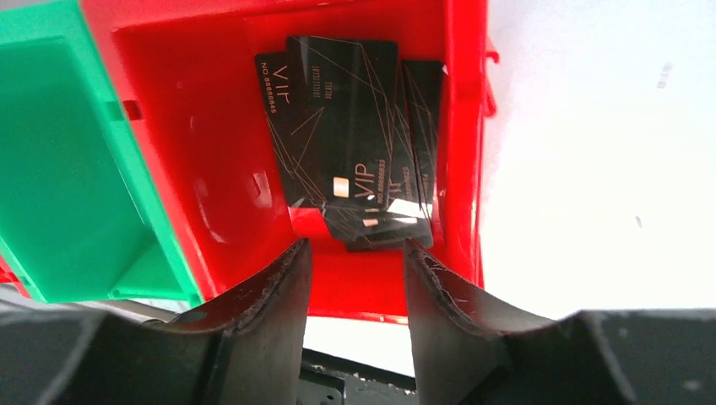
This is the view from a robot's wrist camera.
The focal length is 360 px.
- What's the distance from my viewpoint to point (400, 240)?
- 21.2cm.
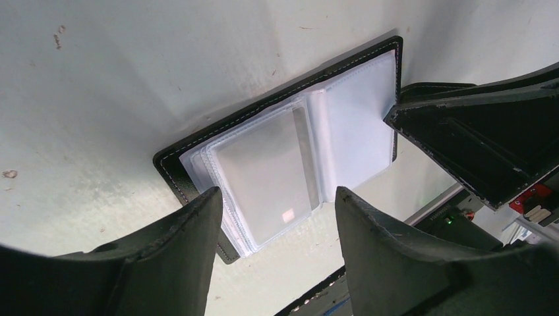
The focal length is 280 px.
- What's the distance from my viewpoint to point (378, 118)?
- 19.1cm.
